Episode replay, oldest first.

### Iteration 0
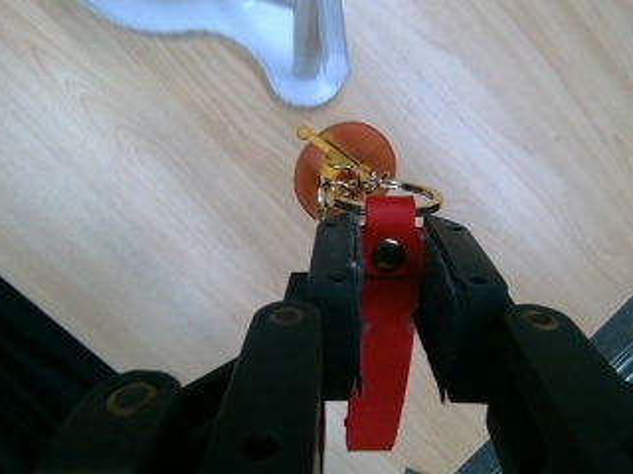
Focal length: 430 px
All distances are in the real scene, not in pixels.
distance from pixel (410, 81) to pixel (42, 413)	414 mm.

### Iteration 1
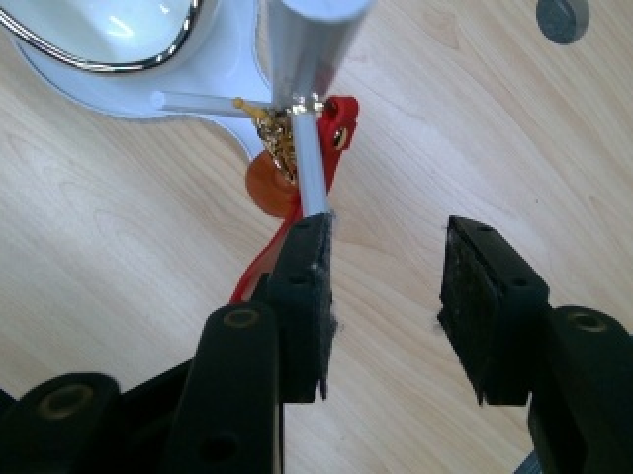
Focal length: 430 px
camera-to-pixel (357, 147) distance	336 mm.
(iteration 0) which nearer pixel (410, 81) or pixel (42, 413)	Pixel (410, 81).
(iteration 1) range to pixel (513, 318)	73 mm.
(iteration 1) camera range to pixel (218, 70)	318 mm.
